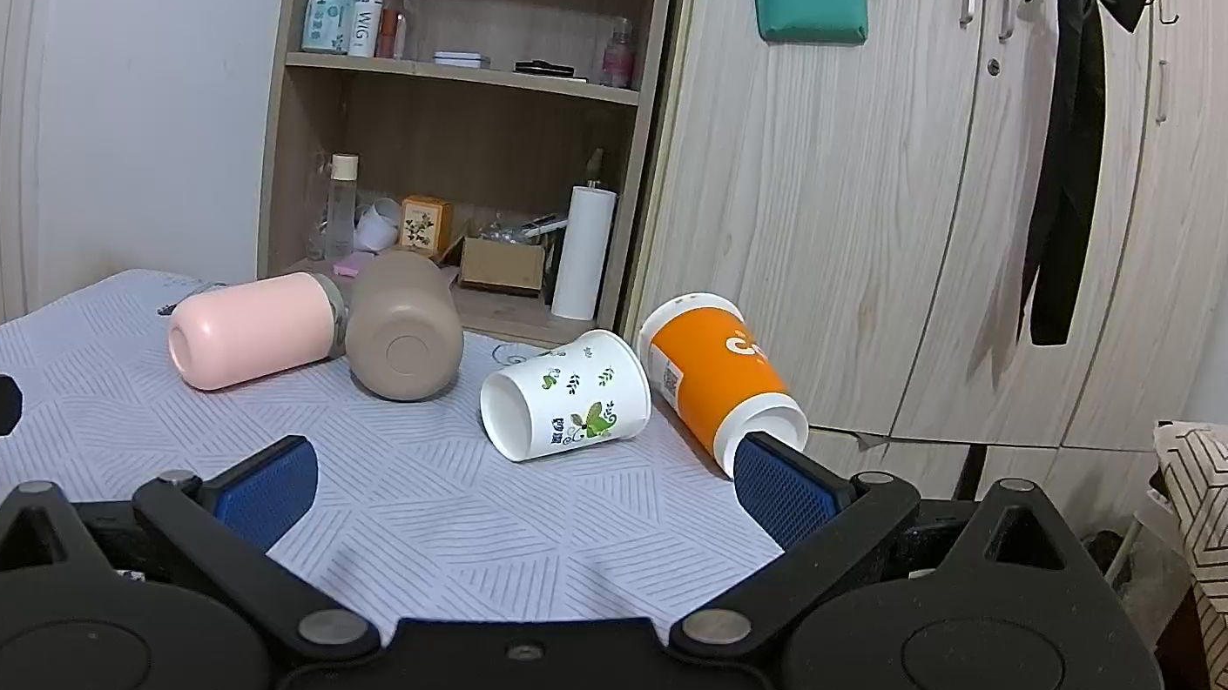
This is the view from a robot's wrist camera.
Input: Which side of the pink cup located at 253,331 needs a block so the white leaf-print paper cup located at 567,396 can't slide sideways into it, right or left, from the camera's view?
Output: Right.
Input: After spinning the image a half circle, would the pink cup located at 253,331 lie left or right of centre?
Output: Right.
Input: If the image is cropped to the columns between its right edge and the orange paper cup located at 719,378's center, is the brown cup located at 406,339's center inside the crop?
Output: No.
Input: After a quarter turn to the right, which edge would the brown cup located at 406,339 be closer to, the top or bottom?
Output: Top.
